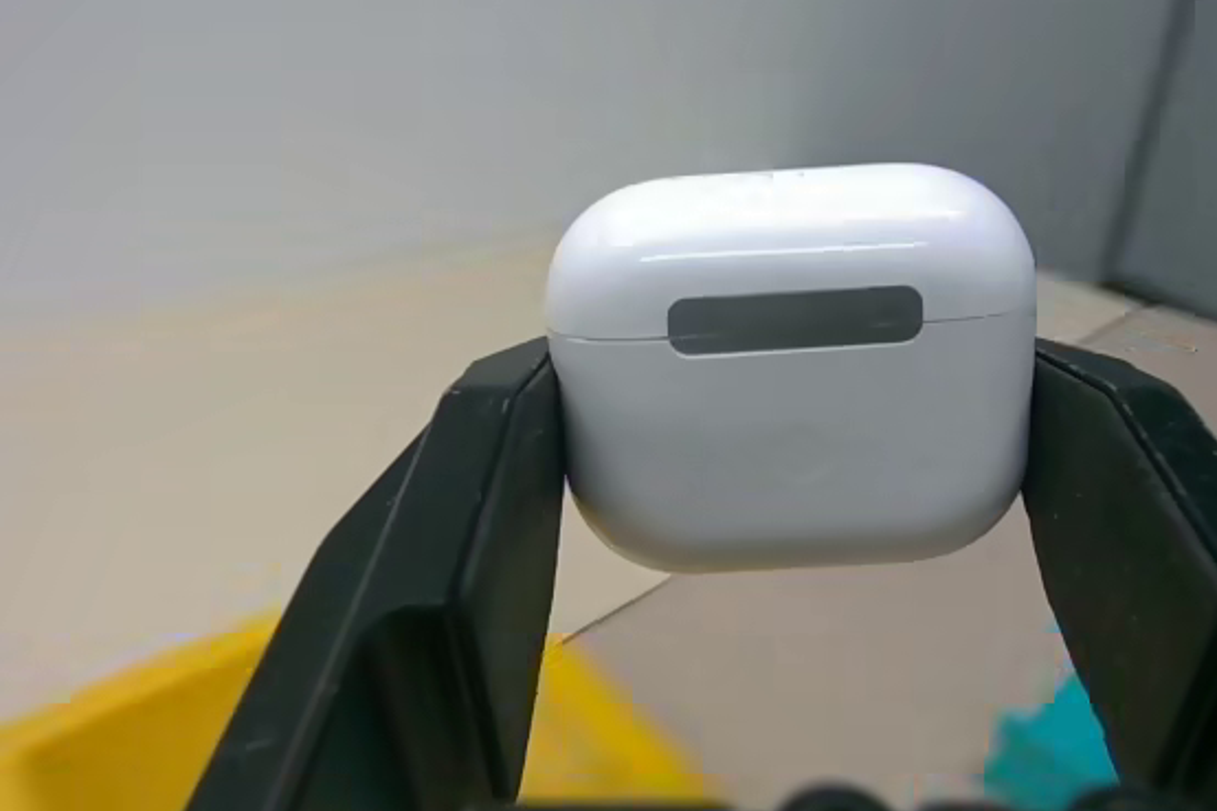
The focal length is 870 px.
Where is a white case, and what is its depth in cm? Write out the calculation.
Pixel: (794, 350)
Endpoints: (561, 379), (1031, 355)
Span in the image = √((1031 − 561)² + (379 − 355)²) = 471 px
Real span ≈ 4.6 cm
Depth = focal length × real span ÷ span in the image = 870 × 4.6 ÷ 471 = 8.5 cm
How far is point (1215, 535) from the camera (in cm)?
6.2
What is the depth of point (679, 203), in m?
0.085
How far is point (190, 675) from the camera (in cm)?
20.2
